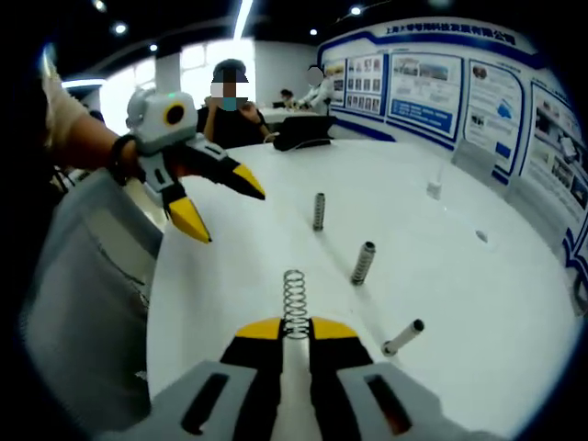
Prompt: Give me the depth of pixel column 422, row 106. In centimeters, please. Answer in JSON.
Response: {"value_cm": 163.2}

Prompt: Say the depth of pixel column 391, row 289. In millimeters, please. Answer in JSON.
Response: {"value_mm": 200}

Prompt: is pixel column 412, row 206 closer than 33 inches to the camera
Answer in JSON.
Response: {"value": true}

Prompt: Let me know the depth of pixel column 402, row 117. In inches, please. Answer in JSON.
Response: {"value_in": 78.9}

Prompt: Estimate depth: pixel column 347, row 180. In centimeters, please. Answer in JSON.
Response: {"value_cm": 43.2}

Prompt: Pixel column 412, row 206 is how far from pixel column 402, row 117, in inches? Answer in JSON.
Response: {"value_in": 98.2}

